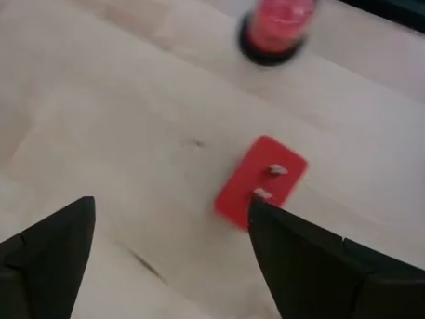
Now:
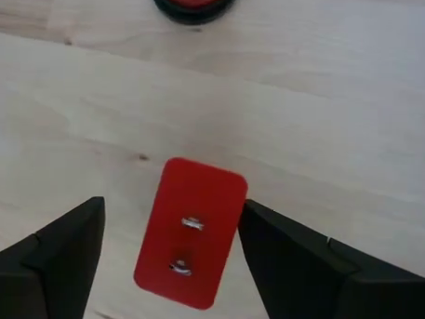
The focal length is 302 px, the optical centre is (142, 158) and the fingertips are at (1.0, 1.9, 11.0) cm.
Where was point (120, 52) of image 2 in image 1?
[204, 68]
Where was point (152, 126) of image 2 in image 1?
[211, 123]
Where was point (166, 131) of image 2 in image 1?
[220, 129]
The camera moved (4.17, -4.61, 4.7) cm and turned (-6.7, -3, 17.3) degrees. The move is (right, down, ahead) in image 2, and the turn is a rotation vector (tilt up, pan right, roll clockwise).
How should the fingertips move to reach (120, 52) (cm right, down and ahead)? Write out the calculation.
Same point in image 1: (204, 68)
Lens distortion: small
Corrected for the turn = (204, 68) rotated by (6.7, 3, -17.3) degrees = (187, 9)
Parallax in x = 187 - 120 = 67 px
Pixels from centre = 187 - 142 = 45 px
Depth = (focal length * move right - pixels from centre * move ahead) / parallax = (302 * 4.17 - 45 * 4.7) / 67 = (1259.34 - 211.5) / 67 = 1047.84 / 67 = 15.6 cm
Right of the camera = (x - centre x) * depth / focal length = (120 - 142) * 15.6 / 302 = -1.1 cm
Down from the camera = (y - centre y) * depth / focal length = (52 - 158) * 15.6 / 302 = -5.5 cm
Offset = (right, down, depth) - fingertips = (-1.1, -5.5, 15.6) - (1.0, 1.9, 11.0) = (-2.1, -7.4, 4.6) cm
Between the fingers? no
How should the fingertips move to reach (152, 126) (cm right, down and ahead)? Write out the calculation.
Same point in image 1: (211, 123)
Lens distortion: small
Corrected for the turn = (211, 123) rotated by (6.7, 3, -17.3) degrees = (210, 64)
Parallax in y = 64 - 126 = -62 px
Pixels from centre = 64 - 158 = -94 px
Depth = (focal length * move down - pixels from centre * move ahead) / parallax = (302 * (-4.61) - (-94) * 4.7) / (-62) = (-1392.22 - (-441.8)) / (-62) = -950.42 / (-62) = 15.3 cm
Right of the camera = (x - centre x) * depth / focal length = (152 - 142) * 15.3 / 302 = 0.5 cm
Down from the camera = (y - centre y) * depth / focal length = (126 - 158) * 15.3 / 302 = -1.6 cm
Offset = (right, down, depth) - fingertips = (0.5, -1.6, 15.3) - (1.0, 1.9, 11.0) = (-0.5, -3.5, 4.3) cm
Between the fingers? no
